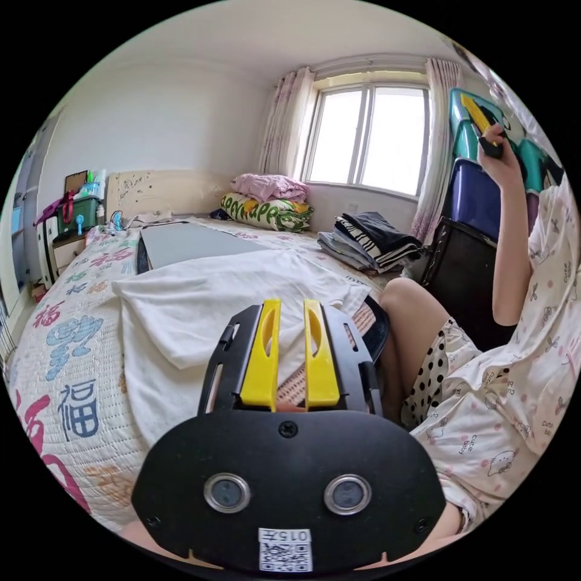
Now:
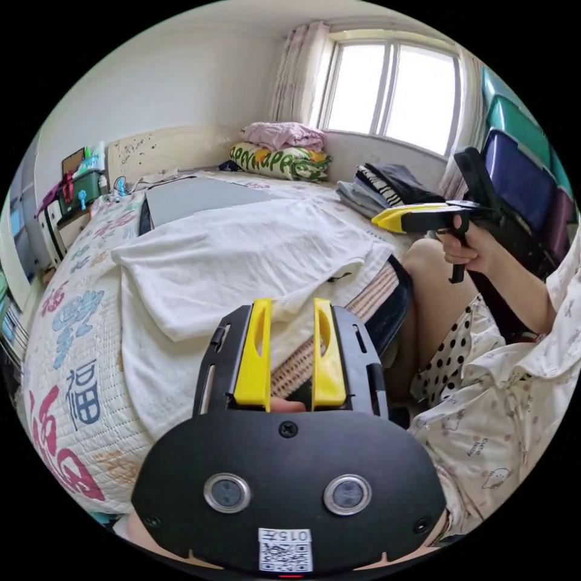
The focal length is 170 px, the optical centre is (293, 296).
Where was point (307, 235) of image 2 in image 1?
[293, 282]
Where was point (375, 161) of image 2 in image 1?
[352, 210]
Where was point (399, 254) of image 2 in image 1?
[375, 294]
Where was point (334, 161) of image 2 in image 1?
[315, 211]
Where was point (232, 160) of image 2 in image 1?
[223, 209]
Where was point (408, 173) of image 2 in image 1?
[382, 219]
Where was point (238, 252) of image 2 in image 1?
[234, 296]
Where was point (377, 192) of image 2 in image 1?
[354, 240]
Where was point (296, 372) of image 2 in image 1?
[288, 397]
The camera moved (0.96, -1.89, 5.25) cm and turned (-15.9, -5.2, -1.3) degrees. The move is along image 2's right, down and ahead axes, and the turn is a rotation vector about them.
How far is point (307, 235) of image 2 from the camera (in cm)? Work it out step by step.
Same point in image 1: (293, 282)
Lens distortion: small
Without the rotation = (293, 282) rotated by (15.9, 5.2, 1.3) degrees = (310, 232)
Disparity in x = 310 - 307 = 3 px, too small to triangulate
Estimated depth ≈ 41.1 cm
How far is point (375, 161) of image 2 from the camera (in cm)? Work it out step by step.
Same point in image 1: (352, 210)
Lens distortion: too large to triangulate
Estimated depth ≈ 141.4 cm
